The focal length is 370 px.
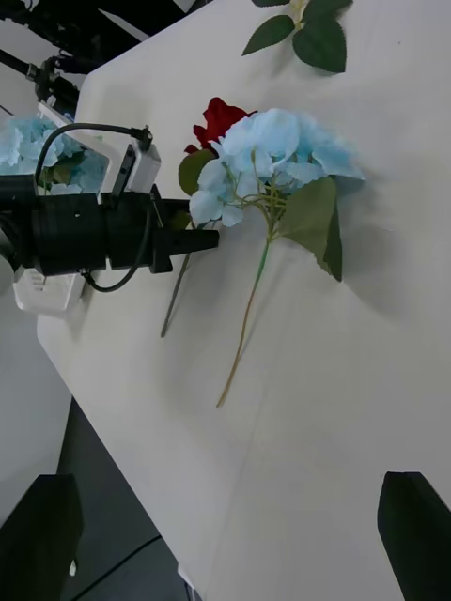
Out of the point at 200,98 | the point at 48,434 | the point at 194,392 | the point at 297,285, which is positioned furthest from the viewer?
the point at 48,434

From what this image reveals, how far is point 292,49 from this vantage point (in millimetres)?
394

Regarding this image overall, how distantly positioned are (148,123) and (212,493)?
588 mm

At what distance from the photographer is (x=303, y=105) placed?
374 millimetres

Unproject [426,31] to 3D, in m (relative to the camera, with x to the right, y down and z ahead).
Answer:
(0.160, -0.211, 0.285)

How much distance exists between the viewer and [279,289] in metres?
0.374

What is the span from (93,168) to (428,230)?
0.619 metres

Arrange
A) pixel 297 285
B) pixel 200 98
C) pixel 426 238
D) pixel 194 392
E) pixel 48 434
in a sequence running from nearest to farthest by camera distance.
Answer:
1. pixel 426 238
2. pixel 297 285
3. pixel 194 392
4. pixel 200 98
5. pixel 48 434

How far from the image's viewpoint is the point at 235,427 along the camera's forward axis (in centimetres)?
40.2

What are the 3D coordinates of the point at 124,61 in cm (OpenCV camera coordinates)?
(-20.1, -50.3, 76.4)

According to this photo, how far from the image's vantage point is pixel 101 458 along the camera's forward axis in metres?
2.412

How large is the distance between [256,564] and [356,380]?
0.716 feet

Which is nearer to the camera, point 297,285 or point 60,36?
point 297,285

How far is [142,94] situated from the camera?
677 mm

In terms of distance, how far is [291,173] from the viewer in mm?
311

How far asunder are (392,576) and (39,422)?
292.1 cm

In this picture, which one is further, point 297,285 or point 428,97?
point 297,285

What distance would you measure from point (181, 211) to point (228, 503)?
335 mm

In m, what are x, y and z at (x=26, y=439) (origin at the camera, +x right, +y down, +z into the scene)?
(-1.413, 1.009, 2.669)

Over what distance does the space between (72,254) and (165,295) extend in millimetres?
177

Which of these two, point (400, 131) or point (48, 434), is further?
point (48, 434)

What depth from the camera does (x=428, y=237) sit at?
0.881 feet

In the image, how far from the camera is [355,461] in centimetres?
29.4
